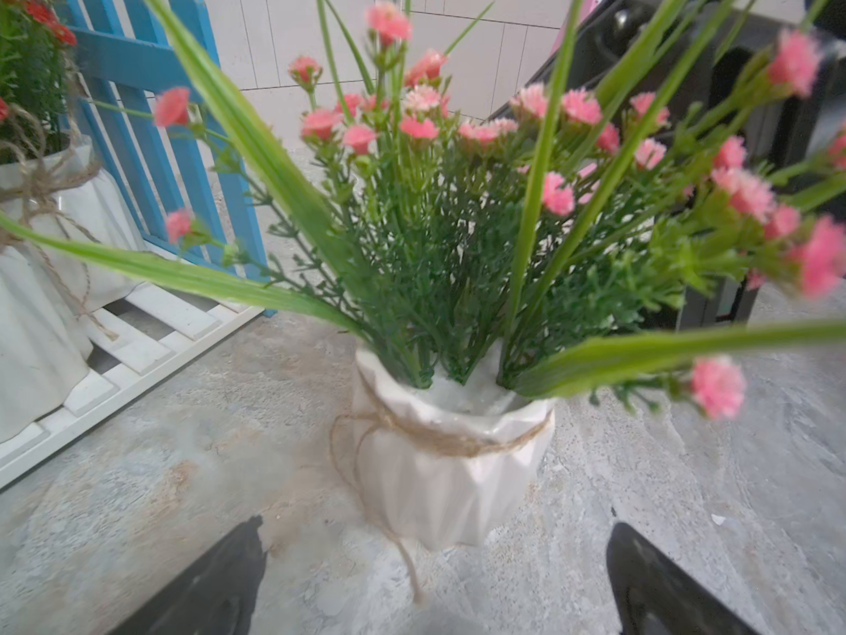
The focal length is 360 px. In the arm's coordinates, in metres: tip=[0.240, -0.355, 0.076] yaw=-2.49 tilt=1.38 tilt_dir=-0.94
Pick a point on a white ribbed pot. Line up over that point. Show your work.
White ribbed pot: pixel (440, 500)
Going straight down, the gripper lands at: (428, 613)
Gap right in the image ≈ 0.002 m
Gap up in the image ≈ 0.021 m
Image right, in the arm's axes = (cos(yaw), sin(yaw)) = (cos(-2.49), sin(-2.49)) = (-0.795, -0.606)
Image up, in the arm's axes = (-sin(yaw), cos(yaw)) = (0.606, -0.795)
Move = gap right × image right + gap up × image up = 0.002 × (-0.795, -0.606) + 0.021 × (0.606, -0.795) = (0.011, -0.018) m
Target = tip + move = (0.240, -0.355) + (0.011, -0.018) = (0.251, -0.373) m
Distance to move = √(0.011² + (-0.018)²) = 0.021 m
Already lined up (within 0.02 m)? 0.021 ≥ 0.02, so no
